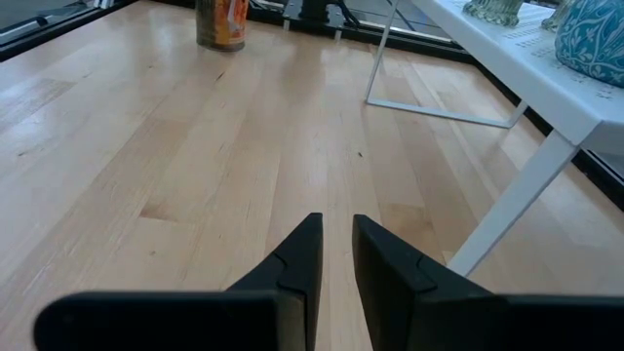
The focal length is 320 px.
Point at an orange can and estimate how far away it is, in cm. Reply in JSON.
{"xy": [224, 28], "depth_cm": 47.3}
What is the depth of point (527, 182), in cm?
13.6
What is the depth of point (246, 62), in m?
0.474
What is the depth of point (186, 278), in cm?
20.0
